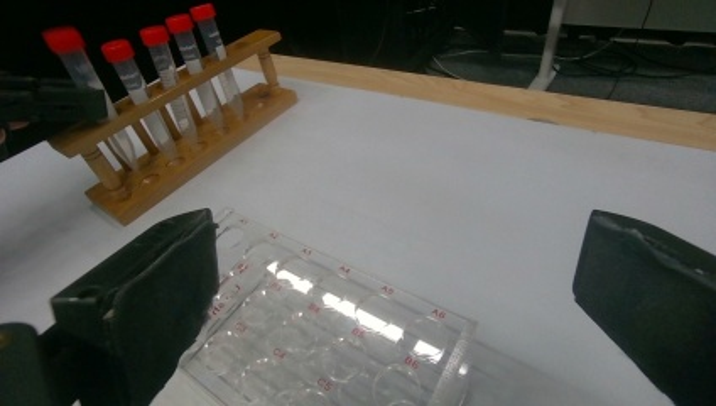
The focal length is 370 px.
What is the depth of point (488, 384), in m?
0.196
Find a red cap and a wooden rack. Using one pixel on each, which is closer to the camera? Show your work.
Red cap: at (63, 39), depth ≈ 26.1 cm
Wooden rack: at (127, 192), depth ≈ 33.6 cm
Comparison: 26.1 < 33.6
Answer: red cap
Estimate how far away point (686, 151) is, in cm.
30.3
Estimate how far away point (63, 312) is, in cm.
5.5
